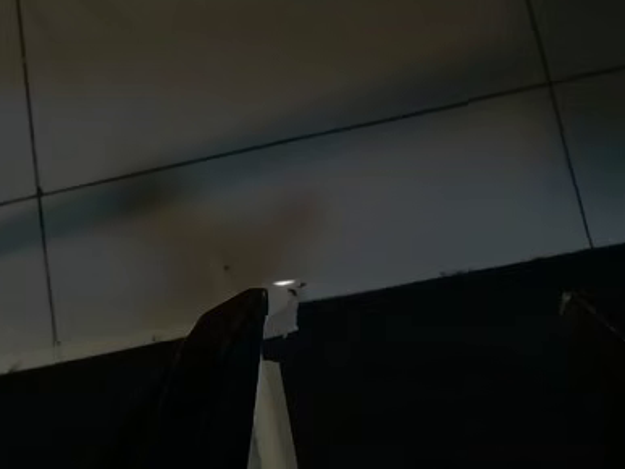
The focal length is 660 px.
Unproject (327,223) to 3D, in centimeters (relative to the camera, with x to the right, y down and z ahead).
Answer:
(1.3, -0.9, 57.3)

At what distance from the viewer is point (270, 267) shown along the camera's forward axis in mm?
576

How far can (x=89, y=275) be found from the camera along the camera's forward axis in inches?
23.81

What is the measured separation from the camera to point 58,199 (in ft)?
2.035

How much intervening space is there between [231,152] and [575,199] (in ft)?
0.992

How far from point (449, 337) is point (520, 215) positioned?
0.388 ft

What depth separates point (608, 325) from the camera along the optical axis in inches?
3.81

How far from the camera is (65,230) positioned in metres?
0.615

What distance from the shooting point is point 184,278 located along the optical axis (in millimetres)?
589

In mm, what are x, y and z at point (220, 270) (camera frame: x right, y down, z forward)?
(-79, 31, 584)

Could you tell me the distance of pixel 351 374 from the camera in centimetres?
54.9

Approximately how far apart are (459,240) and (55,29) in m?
0.430

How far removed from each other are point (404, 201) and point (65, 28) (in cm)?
36.5

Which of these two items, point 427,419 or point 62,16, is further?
point 62,16

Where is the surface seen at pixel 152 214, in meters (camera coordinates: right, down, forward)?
(-0.141, -0.018, 0.603)

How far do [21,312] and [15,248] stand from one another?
0.193ft

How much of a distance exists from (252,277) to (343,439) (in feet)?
0.505

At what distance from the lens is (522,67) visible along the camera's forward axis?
563mm

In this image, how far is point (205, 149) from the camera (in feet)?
1.976
